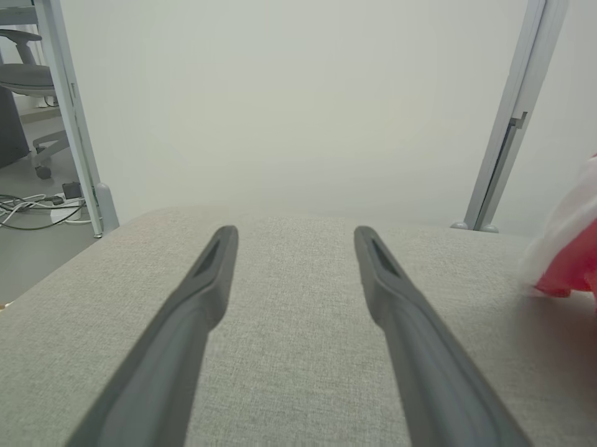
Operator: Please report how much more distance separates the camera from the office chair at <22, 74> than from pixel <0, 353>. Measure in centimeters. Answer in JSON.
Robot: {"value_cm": 125.6}
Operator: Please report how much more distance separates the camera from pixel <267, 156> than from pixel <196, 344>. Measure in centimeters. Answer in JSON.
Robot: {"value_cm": 67.5}
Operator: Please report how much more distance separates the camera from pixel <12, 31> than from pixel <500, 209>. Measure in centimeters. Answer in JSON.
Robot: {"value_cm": 94.7}
